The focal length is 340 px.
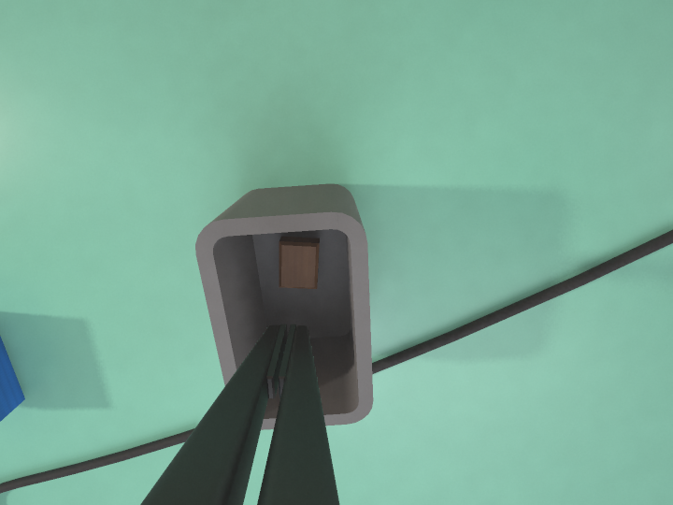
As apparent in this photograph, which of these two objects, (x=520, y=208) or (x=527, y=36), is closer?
(x=527, y=36)

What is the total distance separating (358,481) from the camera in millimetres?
247

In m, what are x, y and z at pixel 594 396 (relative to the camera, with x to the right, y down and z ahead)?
(0.169, 0.094, 0.225)

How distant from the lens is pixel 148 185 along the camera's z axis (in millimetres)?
172

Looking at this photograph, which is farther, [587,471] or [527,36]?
[587,471]

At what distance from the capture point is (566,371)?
21.7 centimetres

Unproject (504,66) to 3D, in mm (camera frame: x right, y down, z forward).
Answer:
(77, -85, 157)

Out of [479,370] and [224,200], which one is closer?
[224,200]

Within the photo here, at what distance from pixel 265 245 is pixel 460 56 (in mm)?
128

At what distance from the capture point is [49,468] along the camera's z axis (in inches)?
9.33

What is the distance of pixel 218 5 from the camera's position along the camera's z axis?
147 millimetres

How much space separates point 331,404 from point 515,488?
0.199 m

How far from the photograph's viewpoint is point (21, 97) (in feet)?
0.516

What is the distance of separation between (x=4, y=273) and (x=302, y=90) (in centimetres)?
18.8

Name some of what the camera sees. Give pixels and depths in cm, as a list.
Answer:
- block [298,262]: 17.3 cm
- bin [262,304]: 19.0 cm

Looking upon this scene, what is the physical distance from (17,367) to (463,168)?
0.282 m

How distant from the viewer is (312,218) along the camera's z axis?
0.384ft

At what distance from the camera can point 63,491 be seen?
24.5cm
